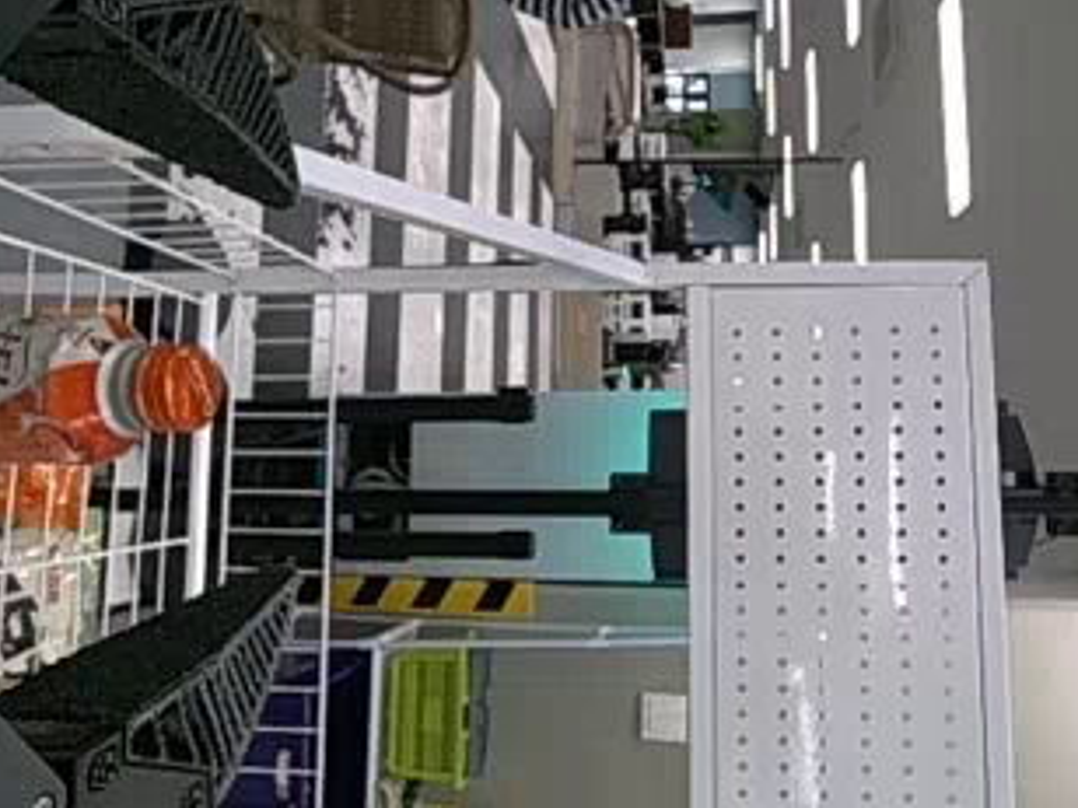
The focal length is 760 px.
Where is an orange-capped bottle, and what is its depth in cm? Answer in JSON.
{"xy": [71, 386], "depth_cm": 30.2}
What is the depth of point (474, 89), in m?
4.264
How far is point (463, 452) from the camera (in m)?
2.269
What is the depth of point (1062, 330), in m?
2.834
